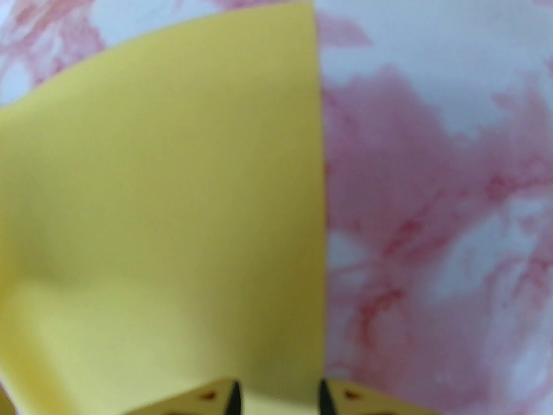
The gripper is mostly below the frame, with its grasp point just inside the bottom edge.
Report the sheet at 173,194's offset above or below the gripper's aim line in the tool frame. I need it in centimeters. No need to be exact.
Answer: 5 up
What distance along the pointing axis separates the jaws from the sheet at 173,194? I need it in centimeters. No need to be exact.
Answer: 3
